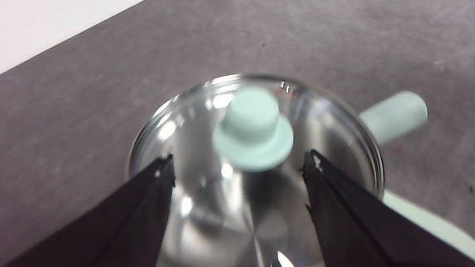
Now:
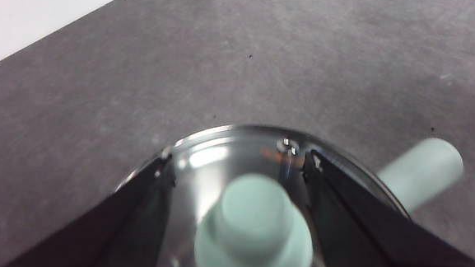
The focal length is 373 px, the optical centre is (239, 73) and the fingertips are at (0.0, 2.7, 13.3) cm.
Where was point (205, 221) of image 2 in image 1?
[219, 122]
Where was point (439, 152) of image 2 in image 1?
[408, 102]
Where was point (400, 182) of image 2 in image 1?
[375, 121]
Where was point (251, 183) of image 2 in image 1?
[252, 92]
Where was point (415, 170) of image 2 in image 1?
[387, 113]
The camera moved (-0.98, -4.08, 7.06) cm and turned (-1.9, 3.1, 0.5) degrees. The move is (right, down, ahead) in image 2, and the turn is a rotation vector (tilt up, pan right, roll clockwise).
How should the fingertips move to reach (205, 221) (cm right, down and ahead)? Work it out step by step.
Same point in image 1: (219, 122)
Lens distortion: small
With the camera's turn undone = (219, 122) rotated by (1.9, -3.1, -0.5) degrees = (199, 110)
Parallax in y = 110 - 221 = -111 px
Pixels from centre = 110 - 73 = 37 px
Depth = (focal length * move down - pixels from centre * move ahead) / parallax = (373 * (-4.08) - 37 * 7.06) / (-111) = (-1521.84 - 261.22) / (-111) = -1783.06 / (-111) = 16.1 cm
Right of the camera = (x - centre x) * depth / focal length = (205 - 239) * 16.1 / 373 = -1.5 cm
Down from the camera = (y - centre y) * depth / focal length = (221 - 73) * 16.1 / 373 = 6.4 cm
Offset = (right, down, depth) - fingertips = (-1.5, 6.4, 16.1) - (0.0, 2.7, 13.3) = (-1.5, 3.7, 2.8) cm
Between the fingers? no
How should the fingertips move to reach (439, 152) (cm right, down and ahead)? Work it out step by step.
Same point in image 1: (408, 102)
Lens distortion: small
With the camera's turn undone = (408, 102) rotated by (1.9, -3.1, -0.5) degrees = (384, 88)
Parallax in y = 88 - 152 = -64 px
Pixels from centre = 88 - 73 = 15 px
Depth = (focal length * move down - pixels from centre * move ahead) / parallax = (373 * (-4.08) - 15 * 7.06) / (-64) = (-1521.84 - 105.9) / (-64) = -1627.74 / (-64) = 25.4 cm
Right of the camera = (x - centre x) * depth / focal length = (439 - 239) * 25.4 / 373 = 13.6 cm
Down from the camera = (y - centre y) * depth / focal length = (152 - 73) * 25.4 / 373 = 5.4 cm
Offset = (right, down, depth) - fingertips = (13.6, 5.4, 25.4) - (0.0, 2.7, 13.3) = (13.6, 2.7, 12.1) cm
Between the fingers? no
